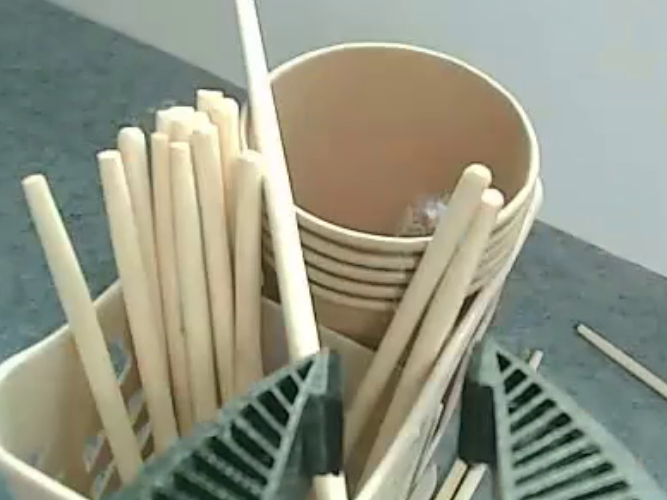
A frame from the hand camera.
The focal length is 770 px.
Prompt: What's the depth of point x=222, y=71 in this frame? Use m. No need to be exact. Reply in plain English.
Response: The depth of point x=222, y=71 is 0.52 m.

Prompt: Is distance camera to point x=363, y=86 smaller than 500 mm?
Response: yes

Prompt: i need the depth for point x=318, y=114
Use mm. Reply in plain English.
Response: Relative to the camera, point x=318, y=114 sits at a depth of 226 mm.

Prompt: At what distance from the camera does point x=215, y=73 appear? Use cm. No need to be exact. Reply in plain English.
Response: Looking through the camera, point x=215, y=73 is about 53 cm away.

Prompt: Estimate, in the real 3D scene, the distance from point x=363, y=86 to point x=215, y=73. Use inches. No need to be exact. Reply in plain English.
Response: The distance of point x=363, y=86 from point x=215, y=73 is about 13 in.

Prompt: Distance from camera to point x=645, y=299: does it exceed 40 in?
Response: no

